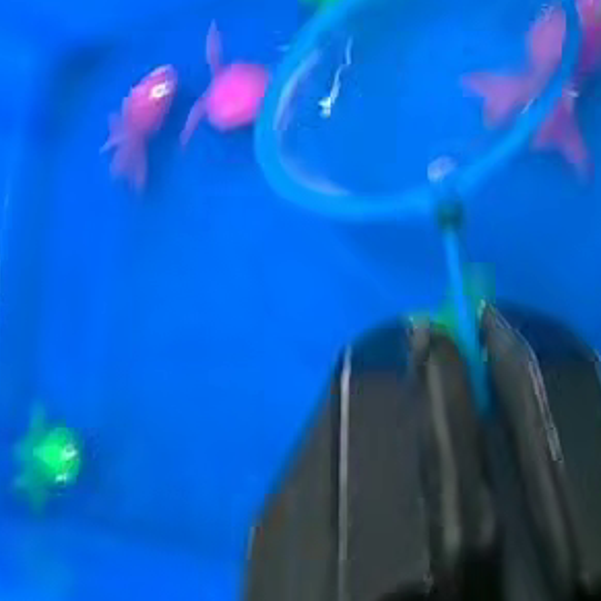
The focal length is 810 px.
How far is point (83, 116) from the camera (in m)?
0.287
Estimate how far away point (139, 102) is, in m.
0.257
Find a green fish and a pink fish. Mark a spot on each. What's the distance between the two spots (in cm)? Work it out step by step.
Green fish: at (50, 457), depth: about 26.0 cm
Pink fish: at (145, 106), depth: about 25.5 cm
Offset across the image: about 11.7 cm
Depth offset = 26.0 - 25.5 = 0.5 cm
Total distance = sqrt(offset across the image^2 + depth offset^2) = sqrt(11.7^2 + 0.5^2) = 11.7 cm
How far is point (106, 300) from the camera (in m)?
0.262
